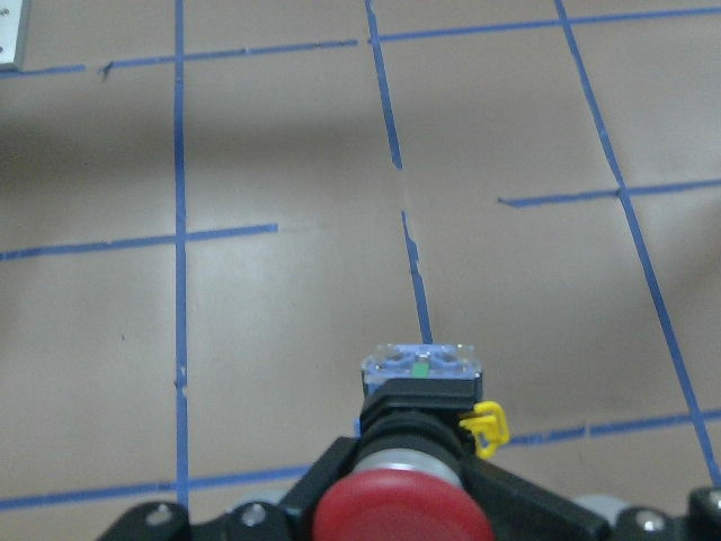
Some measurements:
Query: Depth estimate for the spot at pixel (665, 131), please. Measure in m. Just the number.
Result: 0.596
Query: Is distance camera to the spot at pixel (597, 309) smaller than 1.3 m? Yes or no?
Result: yes
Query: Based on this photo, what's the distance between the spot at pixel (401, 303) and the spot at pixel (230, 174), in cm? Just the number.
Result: 23.7
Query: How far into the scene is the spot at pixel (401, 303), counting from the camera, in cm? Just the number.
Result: 52.3
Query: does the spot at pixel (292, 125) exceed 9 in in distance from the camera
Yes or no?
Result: yes
